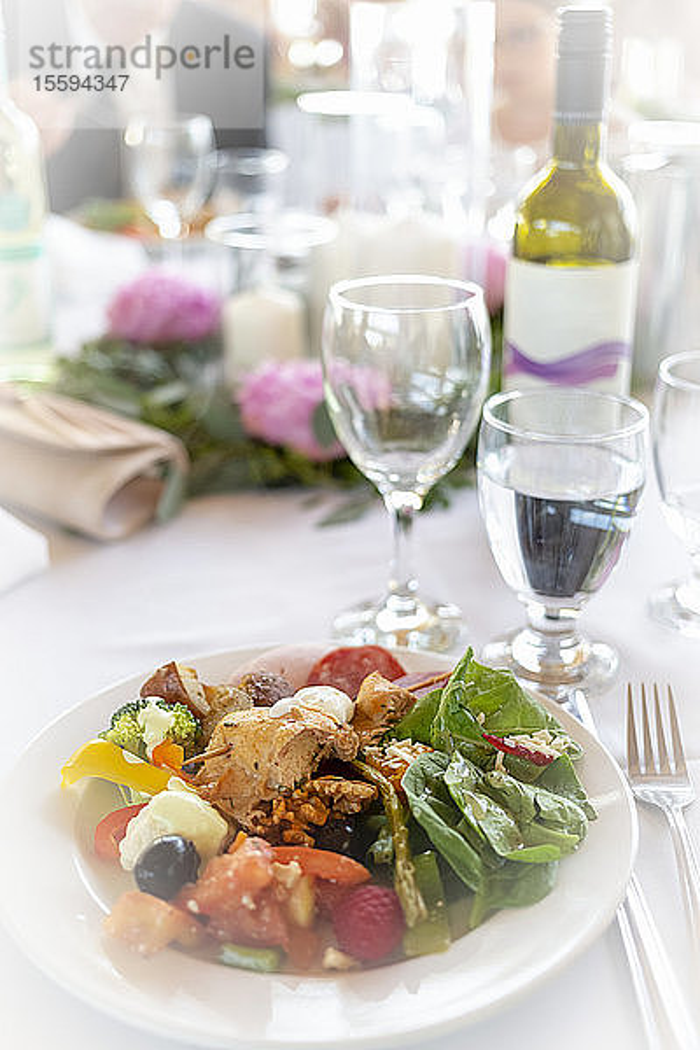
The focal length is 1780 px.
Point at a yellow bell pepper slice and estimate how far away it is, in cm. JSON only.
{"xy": [114, 767], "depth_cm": 79.5}
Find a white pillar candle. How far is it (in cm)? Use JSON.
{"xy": [261, 329], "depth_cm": 130.7}
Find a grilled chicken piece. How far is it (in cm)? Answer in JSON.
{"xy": [268, 756], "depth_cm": 76.9}
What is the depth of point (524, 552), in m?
0.930
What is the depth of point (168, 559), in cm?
111.9
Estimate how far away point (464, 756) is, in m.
0.798
